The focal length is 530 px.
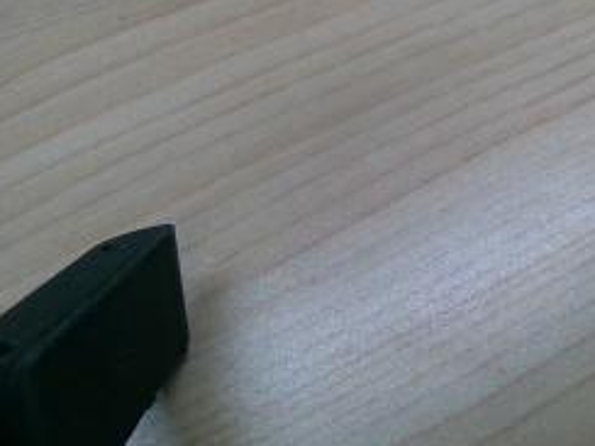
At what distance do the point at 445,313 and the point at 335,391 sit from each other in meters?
0.032

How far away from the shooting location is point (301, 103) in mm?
160

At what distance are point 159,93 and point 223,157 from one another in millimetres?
33

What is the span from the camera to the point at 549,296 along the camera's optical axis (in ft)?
0.399

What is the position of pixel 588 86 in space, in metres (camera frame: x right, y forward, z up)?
(0.087, 0.146, 0.041)

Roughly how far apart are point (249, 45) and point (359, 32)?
3.6 cm

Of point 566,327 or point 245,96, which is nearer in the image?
point 566,327

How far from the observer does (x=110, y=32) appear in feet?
0.612

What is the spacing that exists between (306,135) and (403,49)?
0.043 meters

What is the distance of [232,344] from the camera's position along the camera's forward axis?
13.0 cm

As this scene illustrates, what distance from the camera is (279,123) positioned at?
158 millimetres

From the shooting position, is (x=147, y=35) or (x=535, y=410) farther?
(x=147, y=35)

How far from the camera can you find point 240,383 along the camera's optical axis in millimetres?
126

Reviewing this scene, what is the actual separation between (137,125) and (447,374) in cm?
11.4

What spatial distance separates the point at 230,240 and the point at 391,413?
2.36 inches

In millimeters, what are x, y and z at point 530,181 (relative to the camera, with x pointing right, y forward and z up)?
(63, 136, 11)

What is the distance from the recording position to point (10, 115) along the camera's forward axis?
175mm

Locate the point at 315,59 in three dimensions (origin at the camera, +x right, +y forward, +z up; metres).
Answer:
(0.006, 0.167, 0.052)

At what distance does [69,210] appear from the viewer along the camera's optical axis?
156 mm

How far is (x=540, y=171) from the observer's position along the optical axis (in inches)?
5.38
